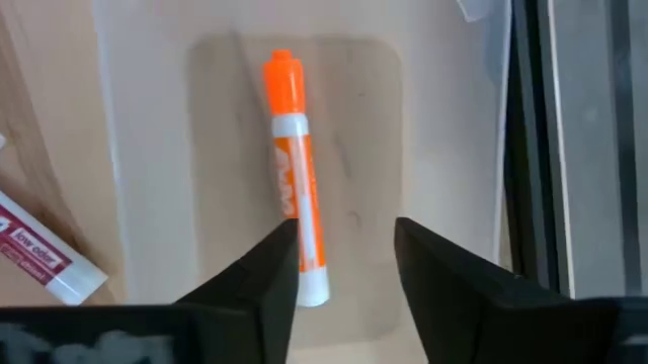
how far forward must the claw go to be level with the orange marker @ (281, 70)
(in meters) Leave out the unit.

0.060

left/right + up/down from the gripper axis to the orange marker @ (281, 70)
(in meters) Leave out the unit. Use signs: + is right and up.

(-0.028, 0.050)

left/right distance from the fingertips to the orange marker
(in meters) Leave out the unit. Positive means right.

-0.028

